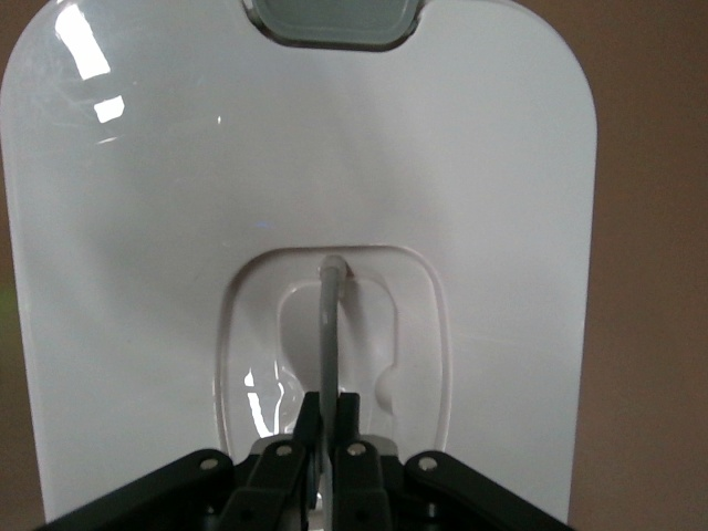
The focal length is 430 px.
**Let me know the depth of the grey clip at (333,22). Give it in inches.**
6.0

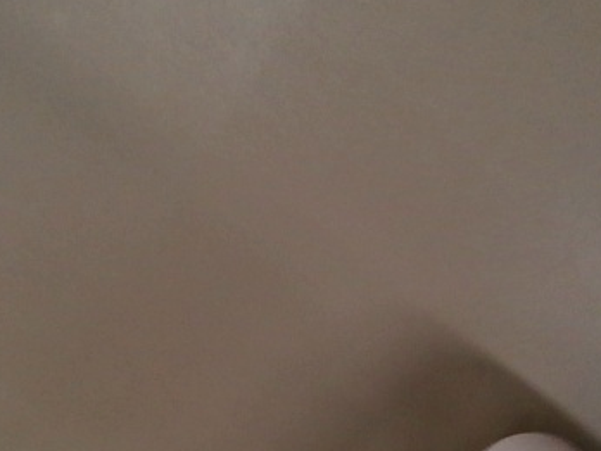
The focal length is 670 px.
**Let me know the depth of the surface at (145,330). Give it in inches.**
20.4

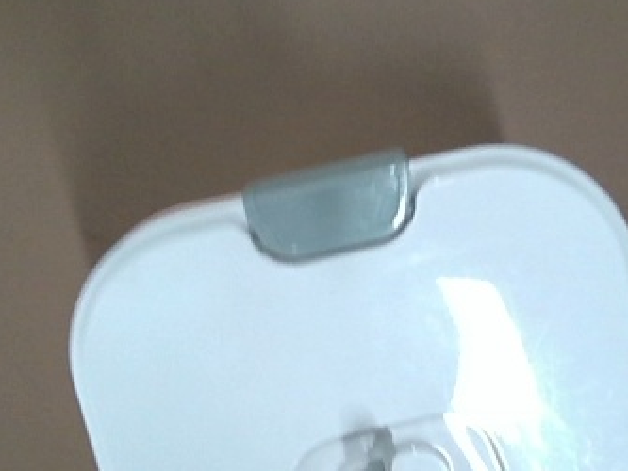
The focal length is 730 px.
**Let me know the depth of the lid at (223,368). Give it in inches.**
11.7

